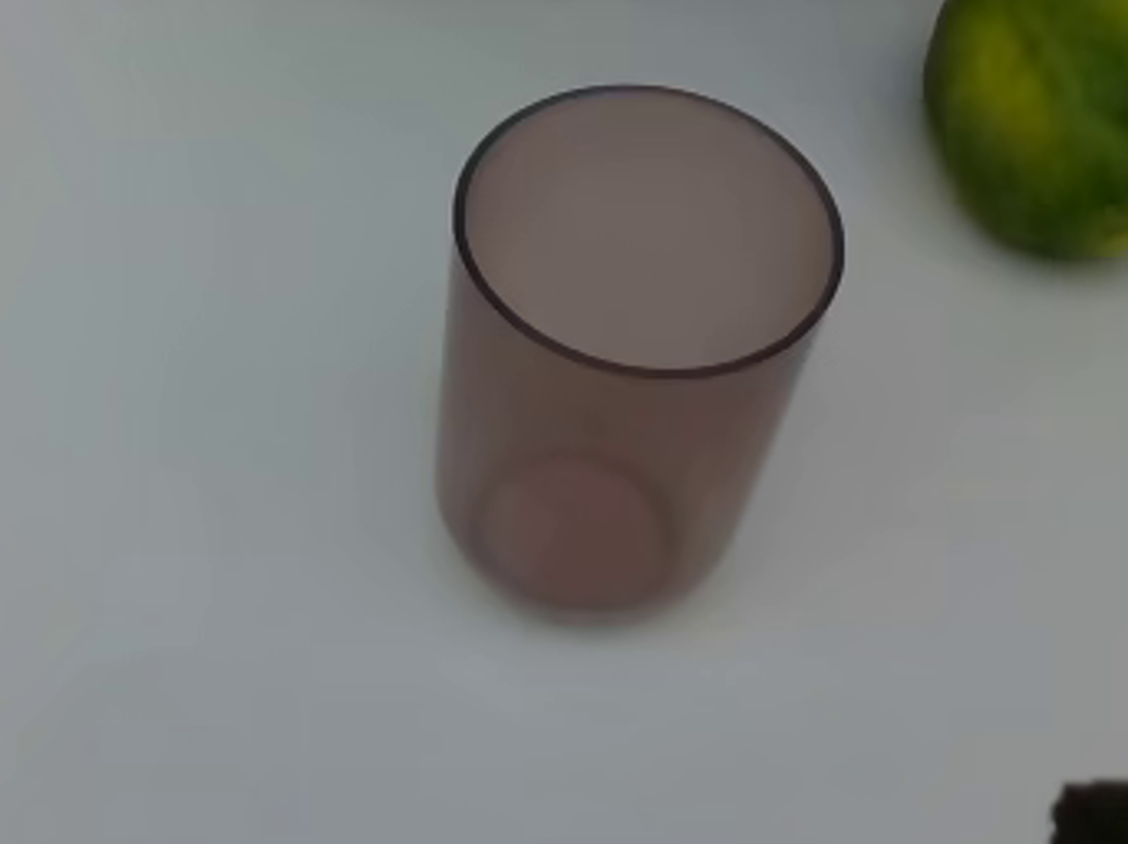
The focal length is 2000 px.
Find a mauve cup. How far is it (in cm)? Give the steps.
Pixel: (648, 245)
Opposite edges: (622, 613), (659, 90)
Apparent size = √((659 - 622)² + (613 - 90)²) = 524 px
Real size ≈ 10.4 cm
Depth = focal length · real size / apparent size = 2000 · 10.4 / 524 = 39.7 cm
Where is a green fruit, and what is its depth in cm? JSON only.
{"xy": [1073, 67], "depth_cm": 43.0}
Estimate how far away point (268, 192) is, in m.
0.480
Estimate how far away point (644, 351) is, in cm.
37.1
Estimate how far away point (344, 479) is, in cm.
42.9
